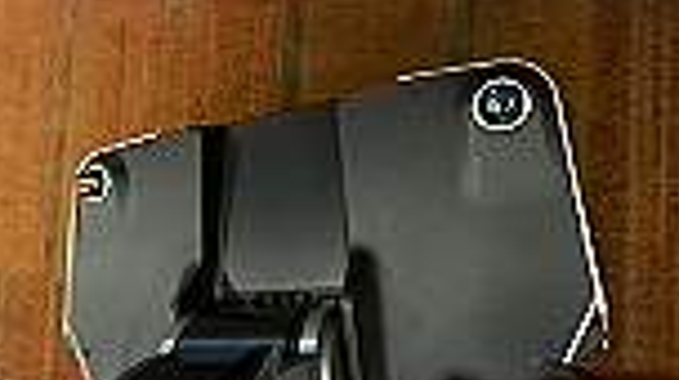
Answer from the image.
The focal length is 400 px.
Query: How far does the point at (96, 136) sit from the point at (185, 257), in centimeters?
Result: 60.8
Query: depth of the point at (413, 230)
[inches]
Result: 16.3
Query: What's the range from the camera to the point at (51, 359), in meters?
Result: 0.942
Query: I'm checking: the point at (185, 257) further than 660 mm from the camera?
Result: no
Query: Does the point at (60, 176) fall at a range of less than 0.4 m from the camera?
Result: no
